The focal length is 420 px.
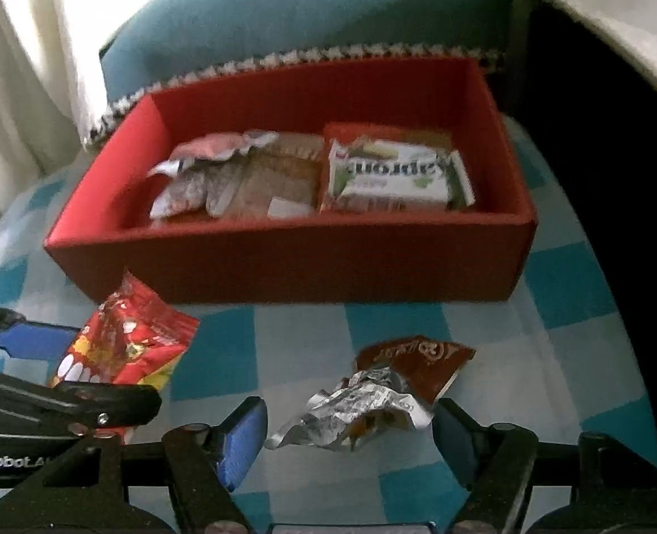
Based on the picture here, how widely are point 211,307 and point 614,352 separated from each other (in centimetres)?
25.3

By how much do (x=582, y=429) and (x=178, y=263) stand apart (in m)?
0.244

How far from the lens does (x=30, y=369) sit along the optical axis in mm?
252

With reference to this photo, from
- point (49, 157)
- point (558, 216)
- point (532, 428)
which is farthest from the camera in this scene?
point (49, 157)

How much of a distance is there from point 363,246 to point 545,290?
122 mm

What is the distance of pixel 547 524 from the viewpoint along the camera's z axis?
0.161 ft

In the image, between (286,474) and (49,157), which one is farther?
(49,157)

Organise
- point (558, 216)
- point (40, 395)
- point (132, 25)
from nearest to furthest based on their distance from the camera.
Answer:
point (40, 395) → point (558, 216) → point (132, 25)

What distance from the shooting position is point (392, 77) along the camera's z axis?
0.314 meters

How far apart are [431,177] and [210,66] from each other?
219 millimetres

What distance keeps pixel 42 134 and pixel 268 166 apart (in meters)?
0.314

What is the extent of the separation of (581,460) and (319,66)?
0.323 m

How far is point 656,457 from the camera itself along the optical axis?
16.2 cm

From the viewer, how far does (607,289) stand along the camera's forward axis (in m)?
0.228

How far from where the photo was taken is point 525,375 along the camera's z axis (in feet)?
0.678

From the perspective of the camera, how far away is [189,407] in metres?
0.223

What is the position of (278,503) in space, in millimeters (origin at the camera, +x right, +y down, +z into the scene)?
(-27, 118, 186)

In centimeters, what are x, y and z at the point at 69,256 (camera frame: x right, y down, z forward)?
(-16.6, -1.0, 23.1)

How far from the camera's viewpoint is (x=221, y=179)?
0.932ft

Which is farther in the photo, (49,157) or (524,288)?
(49,157)

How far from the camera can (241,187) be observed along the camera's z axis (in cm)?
28.0

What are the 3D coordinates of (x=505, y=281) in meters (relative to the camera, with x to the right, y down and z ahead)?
(0.099, 0.007, 0.220)

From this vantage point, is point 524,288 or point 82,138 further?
point 82,138
